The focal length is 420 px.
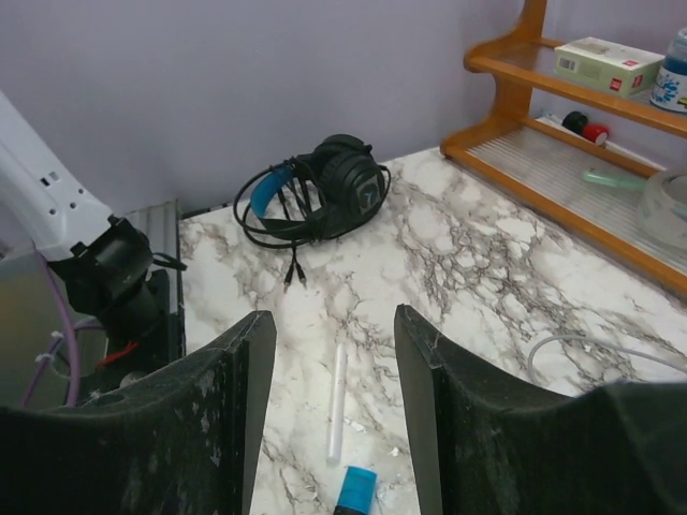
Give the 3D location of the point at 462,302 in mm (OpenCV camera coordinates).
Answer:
(134, 48, 490)

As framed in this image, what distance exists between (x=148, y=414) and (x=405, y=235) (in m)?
0.546

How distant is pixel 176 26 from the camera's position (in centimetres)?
58.2

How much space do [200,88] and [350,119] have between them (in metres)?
0.254

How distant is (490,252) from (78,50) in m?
0.616

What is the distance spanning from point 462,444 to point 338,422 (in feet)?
1.171

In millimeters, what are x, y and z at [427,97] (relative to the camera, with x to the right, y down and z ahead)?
(148, -298, 764)

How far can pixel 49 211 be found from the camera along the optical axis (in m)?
0.381

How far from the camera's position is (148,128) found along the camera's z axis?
2.150ft

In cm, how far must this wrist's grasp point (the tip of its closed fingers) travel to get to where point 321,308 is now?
36.4

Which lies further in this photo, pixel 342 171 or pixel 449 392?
pixel 342 171

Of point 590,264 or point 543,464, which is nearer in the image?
point 543,464

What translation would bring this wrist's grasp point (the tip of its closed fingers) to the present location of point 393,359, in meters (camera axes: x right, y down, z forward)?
(0.055, 0.085, 0.294)

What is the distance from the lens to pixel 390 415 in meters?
0.397

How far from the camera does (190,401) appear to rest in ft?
0.255

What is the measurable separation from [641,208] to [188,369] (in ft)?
1.977

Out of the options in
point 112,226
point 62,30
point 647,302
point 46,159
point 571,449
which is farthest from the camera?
point 62,30

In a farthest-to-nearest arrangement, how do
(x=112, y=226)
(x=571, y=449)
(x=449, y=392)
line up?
(x=112, y=226)
(x=449, y=392)
(x=571, y=449)

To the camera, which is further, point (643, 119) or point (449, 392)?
point (643, 119)

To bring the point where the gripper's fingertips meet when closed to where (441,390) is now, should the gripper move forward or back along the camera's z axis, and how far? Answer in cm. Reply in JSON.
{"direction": "back", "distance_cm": 7.2}

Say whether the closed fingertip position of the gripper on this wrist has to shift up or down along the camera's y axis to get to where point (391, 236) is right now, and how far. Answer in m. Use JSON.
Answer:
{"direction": "up", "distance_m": 0.053}

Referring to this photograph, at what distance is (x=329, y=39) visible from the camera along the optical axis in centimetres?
65.3

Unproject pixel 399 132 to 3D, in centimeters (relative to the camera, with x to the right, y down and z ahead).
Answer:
(10.0, -24.1, 79.1)

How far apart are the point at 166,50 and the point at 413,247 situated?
45.0 cm

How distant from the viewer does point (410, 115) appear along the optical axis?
0.775m

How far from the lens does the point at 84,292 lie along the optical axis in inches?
16.64

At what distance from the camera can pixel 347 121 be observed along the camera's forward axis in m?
0.747
